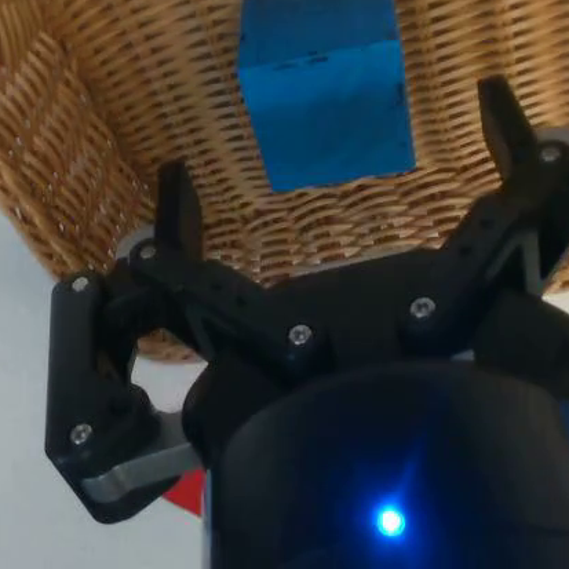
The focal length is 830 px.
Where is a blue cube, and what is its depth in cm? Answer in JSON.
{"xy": [321, 79], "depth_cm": 25.1}
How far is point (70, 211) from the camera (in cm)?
31.6
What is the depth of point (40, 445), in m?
0.53
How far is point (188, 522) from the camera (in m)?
0.59
